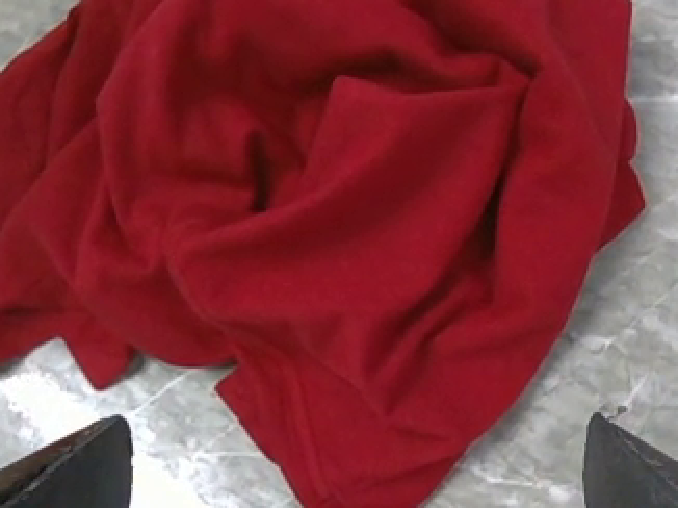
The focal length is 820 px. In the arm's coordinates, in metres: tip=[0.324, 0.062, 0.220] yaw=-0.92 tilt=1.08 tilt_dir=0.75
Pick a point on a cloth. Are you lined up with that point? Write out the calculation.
Cloth: pixel (317, 148)
Spot straight below the gripper: (467, 474)
Error right in the picture ≈ -0.049 m
Error up in the picture ≈ 0.123 m
Picture right, in the arm's axes = (cos(yaw), sin(yaw)) = (cos(-0.92), sin(-0.92)) = (0.606, -0.796)
Picture up, in the arm's axes = (-sin(yaw), cos(yaw)) = (0.796, 0.606)
Move = error right · picture right + error up · picture up = -0.049 · (0.606, -0.796) + 0.123 · (0.796, 0.606) = (0.068, 0.114) m
Target = tip + move = (0.324, 0.062) + (0.068, 0.114) = (0.392, 0.176) m
Length of the move = √(0.068² + 0.114²) = 0.133 m
Lined up (within 0.02 m)? 0.133 ≥ 0.02, so no
